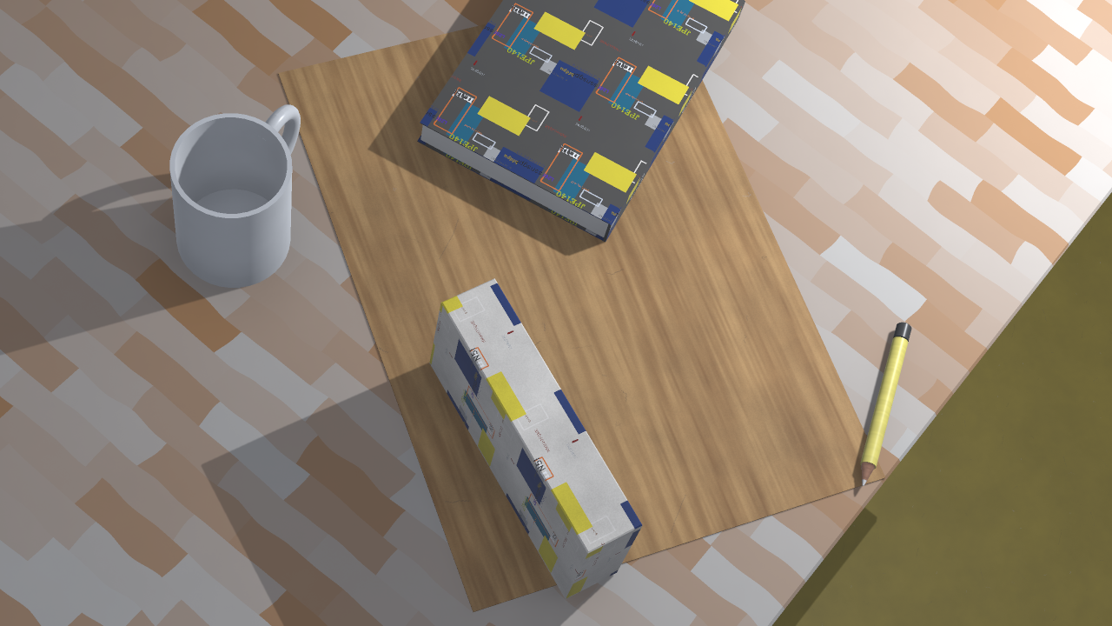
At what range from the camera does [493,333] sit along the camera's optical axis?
1110 mm

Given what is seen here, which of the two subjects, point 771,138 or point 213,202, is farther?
point 771,138

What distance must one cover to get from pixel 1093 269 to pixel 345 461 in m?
1.353

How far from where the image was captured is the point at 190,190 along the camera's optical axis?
119.6cm

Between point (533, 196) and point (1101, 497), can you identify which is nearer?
point (533, 196)

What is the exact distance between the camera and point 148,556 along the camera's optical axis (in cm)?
111.7

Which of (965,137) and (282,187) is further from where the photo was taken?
(965,137)

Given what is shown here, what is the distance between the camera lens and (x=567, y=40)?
4.219ft

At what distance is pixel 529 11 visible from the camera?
129.2 cm

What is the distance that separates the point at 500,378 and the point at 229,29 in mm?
353

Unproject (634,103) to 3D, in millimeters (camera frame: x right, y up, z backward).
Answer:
(53, 142, -1271)

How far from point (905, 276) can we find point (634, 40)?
24.7cm

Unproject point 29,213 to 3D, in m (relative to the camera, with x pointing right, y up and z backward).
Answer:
(-0.338, 0.064, -1.202)

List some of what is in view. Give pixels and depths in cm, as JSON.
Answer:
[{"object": "mug", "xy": [234, 183], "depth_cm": 121.8}, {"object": "book", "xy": [576, 97], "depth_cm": 126.7}]

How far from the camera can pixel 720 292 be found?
4.089ft

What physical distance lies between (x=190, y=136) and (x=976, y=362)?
534 millimetres

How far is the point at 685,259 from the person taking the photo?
1.253m

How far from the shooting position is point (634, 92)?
1.275m
